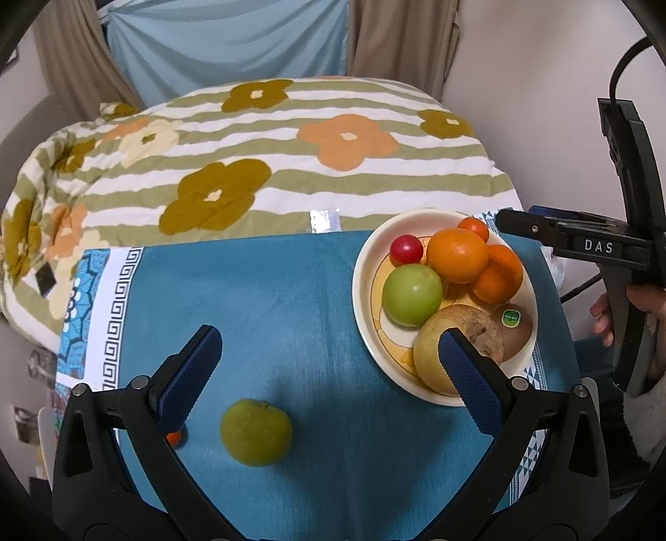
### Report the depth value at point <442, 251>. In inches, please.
The camera depth at point <442, 251> is 7.9 inches.

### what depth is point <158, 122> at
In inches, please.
The camera depth at point <158, 122> is 29.2 inches.

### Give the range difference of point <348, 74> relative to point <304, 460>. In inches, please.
How much farther point <348, 74> is than point <304, 460> from the camera: 37.9 inches.

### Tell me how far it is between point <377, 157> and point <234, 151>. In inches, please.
The direct distance between point <377, 157> and point <234, 151> works out to 15.8 inches.

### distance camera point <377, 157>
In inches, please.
Looking through the camera, point <377, 157> is about 26.1 inches away.

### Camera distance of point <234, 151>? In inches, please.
Measured from the camera, point <234, 151> is 25.4 inches away.

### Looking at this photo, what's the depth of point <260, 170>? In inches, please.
Point <260, 170> appears at a camera distance of 23.6 inches.

